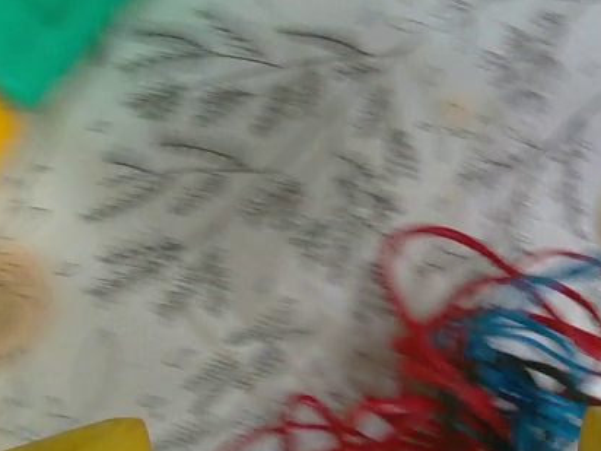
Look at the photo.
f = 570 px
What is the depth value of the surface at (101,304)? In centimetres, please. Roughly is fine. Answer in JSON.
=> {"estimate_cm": 15}
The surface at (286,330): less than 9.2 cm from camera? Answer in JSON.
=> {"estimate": false}
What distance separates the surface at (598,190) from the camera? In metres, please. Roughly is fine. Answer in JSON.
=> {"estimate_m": 0.19}
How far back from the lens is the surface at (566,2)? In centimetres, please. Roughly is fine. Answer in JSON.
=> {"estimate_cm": 19}
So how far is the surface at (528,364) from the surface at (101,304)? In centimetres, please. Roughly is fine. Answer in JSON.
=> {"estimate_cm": 12}
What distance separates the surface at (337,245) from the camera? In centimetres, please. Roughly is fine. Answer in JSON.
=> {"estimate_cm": 16}
